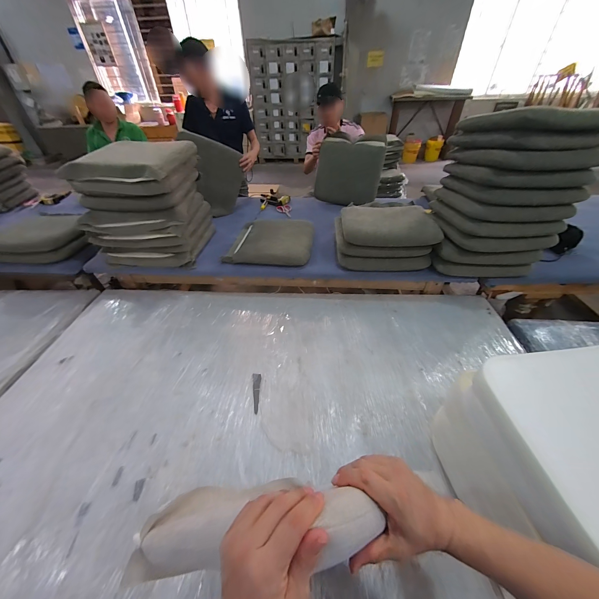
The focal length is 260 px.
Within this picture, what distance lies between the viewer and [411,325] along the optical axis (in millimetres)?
1175

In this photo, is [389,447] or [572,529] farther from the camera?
[389,447]

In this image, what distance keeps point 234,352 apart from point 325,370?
391 mm

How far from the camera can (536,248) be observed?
1.156 meters

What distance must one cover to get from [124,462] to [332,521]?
2.688 ft

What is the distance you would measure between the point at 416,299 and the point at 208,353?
40.58 inches

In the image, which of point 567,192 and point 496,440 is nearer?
point 496,440

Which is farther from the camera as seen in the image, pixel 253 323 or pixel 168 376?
pixel 253 323

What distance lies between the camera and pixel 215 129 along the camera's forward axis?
5.968 feet

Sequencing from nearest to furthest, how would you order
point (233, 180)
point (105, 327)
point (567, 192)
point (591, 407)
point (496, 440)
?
point (496, 440)
point (591, 407)
point (567, 192)
point (105, 327)
point (233, 180)

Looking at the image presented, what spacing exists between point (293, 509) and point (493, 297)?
4.840 feet

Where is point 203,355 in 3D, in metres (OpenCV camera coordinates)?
(-0.406, 0.235, 1.103)

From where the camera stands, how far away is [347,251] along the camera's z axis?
1260 mm

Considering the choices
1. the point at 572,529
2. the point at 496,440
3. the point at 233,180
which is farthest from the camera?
the point at 233,180

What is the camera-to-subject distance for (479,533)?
316 mm

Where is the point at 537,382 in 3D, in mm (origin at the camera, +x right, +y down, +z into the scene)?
(675, 236, 738)

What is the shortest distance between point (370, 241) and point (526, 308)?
0.951 meters

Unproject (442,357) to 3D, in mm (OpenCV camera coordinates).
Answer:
(575, 233, 1046)

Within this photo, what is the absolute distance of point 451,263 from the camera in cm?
121.5

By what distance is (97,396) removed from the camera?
95.5cm

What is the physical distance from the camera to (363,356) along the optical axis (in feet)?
3.495

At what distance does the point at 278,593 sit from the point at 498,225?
4.450ft

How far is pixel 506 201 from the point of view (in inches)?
41.91
